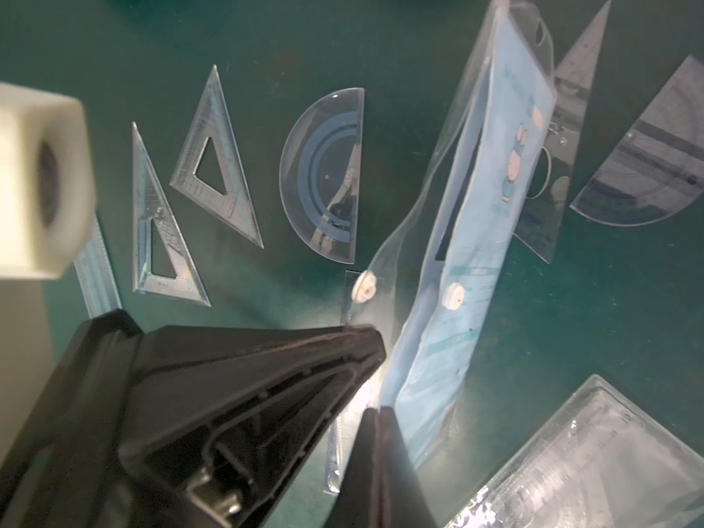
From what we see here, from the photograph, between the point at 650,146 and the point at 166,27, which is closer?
the point at 650,146

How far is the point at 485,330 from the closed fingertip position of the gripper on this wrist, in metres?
0.12

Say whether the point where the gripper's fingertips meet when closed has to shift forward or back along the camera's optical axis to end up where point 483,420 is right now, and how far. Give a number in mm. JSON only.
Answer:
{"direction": "forward", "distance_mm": 93}

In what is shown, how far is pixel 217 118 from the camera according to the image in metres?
0.22

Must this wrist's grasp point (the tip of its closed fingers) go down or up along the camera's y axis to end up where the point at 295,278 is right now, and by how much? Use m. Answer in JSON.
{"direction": "up", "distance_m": 0.039}

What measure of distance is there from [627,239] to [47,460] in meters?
0.25

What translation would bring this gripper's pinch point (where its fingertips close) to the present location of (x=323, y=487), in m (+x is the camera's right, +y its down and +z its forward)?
(-0.029, 0.108, 0.132)

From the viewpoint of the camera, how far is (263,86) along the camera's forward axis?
0.21m

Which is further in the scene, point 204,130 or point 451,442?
point 204,130

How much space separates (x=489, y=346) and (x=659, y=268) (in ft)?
0.33

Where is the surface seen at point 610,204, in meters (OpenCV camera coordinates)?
(0.146, -0.031, 0.156)

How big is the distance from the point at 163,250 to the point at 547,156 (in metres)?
0.28

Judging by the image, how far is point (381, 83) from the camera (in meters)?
0.18

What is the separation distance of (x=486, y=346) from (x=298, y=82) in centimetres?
20.3

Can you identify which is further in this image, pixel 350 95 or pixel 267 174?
pixel 267 174

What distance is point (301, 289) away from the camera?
0.22m

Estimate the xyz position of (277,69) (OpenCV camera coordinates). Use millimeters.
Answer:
(-50, -124, 204)

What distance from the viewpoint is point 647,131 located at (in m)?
0.15

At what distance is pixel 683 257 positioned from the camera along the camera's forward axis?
0.487ft

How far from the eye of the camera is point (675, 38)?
0.14m

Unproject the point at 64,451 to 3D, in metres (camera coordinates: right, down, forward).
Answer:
(-0.067, 0.041, 0.076)

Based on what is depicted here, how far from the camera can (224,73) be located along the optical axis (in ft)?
0.71

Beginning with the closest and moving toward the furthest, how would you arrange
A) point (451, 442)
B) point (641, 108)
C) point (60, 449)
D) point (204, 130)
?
point (60, 449) → point (641, 108) → point (451, 442) → point (204, 130)

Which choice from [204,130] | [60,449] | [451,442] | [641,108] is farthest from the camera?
[204,130]

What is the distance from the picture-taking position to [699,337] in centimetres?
15.0

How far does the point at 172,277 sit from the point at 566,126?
290mm

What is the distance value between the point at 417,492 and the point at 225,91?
244mm
